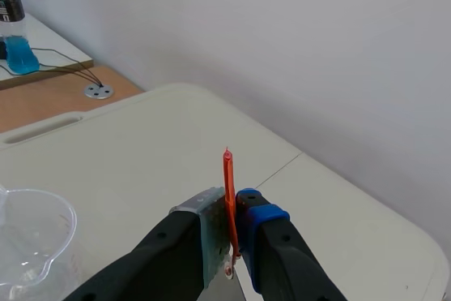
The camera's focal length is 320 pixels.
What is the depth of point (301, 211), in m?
0.434
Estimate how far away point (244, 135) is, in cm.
52.1
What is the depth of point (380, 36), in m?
0.494
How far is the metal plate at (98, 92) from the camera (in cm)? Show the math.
Real size ≈ 7.2 cm
Edge pixels: (84, 90), (112, 93)
Size in the image = √((112 - 84)² + (93 - 90)²) = 28 px
Distance = focal length × real size / size in the image = 320 × 7.2 / 28 = 82.3 cm
